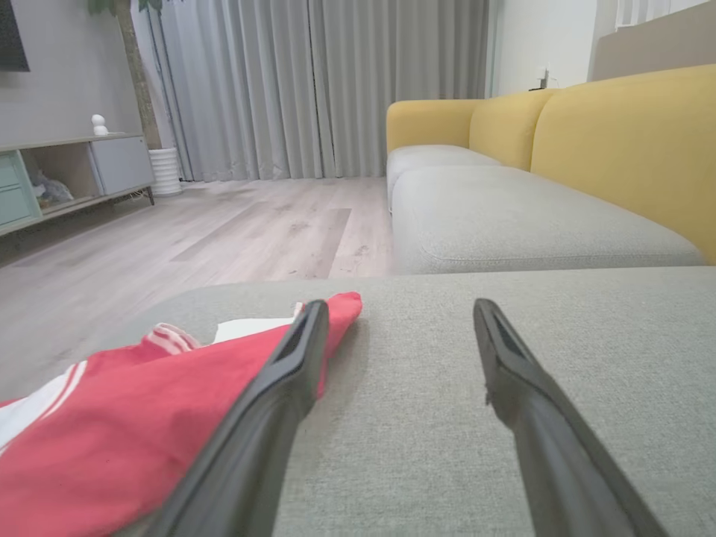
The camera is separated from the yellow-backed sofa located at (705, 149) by 638 millimeters.
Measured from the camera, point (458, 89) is 3350 millimeters away.
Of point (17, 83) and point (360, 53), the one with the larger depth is point (360, 53).
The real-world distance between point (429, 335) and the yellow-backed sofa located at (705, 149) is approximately 764 millimeters.
